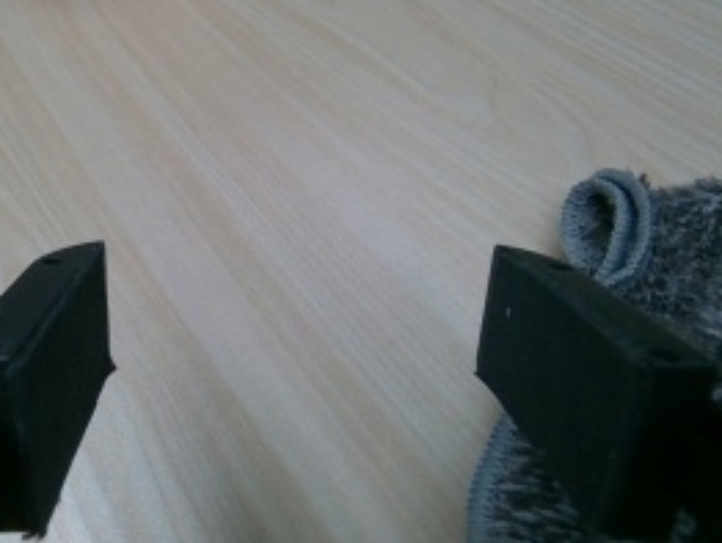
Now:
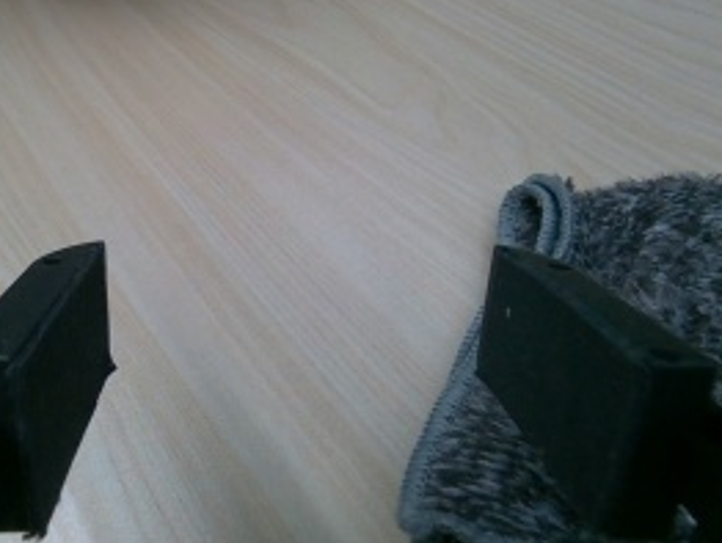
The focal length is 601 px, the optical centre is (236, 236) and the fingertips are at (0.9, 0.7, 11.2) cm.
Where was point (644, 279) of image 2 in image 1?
out of view
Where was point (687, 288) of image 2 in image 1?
out of view
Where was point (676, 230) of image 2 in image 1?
out of view
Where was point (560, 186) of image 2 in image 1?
[635, 182]
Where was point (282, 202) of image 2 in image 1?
[326, 191]
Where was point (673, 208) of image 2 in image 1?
out of view
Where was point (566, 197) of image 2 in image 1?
[643, 195]
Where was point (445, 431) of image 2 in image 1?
[512, 447]
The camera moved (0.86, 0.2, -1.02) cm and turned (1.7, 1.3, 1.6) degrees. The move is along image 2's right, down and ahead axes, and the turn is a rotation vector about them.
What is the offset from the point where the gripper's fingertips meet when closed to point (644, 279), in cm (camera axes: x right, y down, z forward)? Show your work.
Same point in image 1: out of view, so can't triangulate
Depth by eye ≈ 14.3 cm
Right of the camera = (x - centre x) × depth / focal length = (644 - 236) × 14.3 / 601 = 9.7 cm
Down from the camera = (y - centre y) × depth / focal length = (279 - 236) × 14.3 / 601 = 1.0 cm
Offset = (right, down, depth) - fingertips = (9.7, 1.0, 14.3) - (0.9, 0.7, 11.2) = (8.8, 0.3, 3.1) cm
If I closed now, would that point be between the fingertips? no
